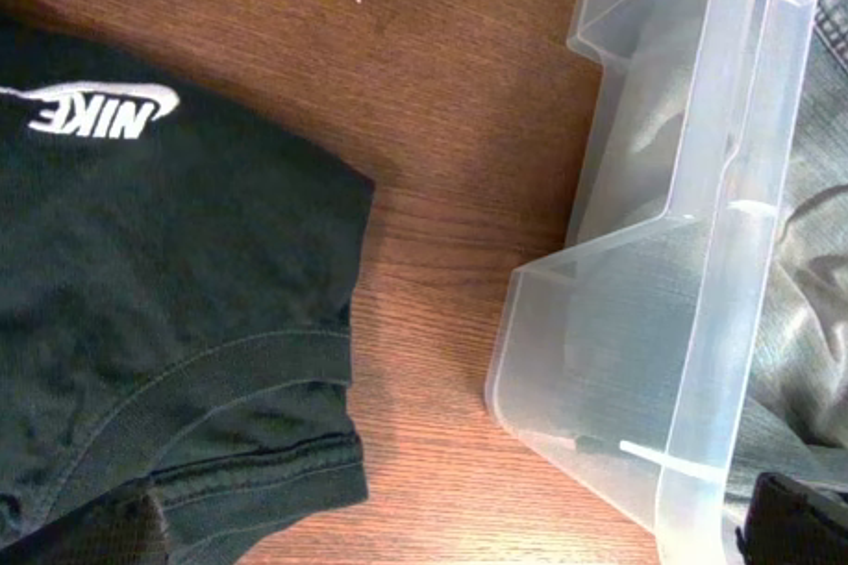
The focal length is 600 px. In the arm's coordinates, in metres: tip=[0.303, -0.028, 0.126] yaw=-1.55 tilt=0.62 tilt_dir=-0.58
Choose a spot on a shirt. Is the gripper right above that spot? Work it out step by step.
Shirt: at (73, 313)
Going straight down, the gripper lands at: (330, 407)
Offset right in the image ≈ -0.075 m
Offset up in the image ≈ 0.032 m
Image right, in the arm's axes = (cos(yaw), sin(yaw)) = (cos(-1.55), sin(-1.55)) = (0.021, -1.000)
Image up, in the arm's axes = (-sin(yaw), cos(yaw)) = (1.000, 0.021)
Move = offset right · image right + offset up · image up = -0.075 · (0.021, -1.000) + 0.032 · (1.000, 0.021) = (0.030, 0.076) m
Target = tip + move = (0.303, -0.028) + (0.030, 0.076) = (0.333, 0.048) m
Length of the move = √(0.030² + 0.076²) = 0.082 m
Lined up (within 0.02 m)? 0.082 ≥ 0.02, so no
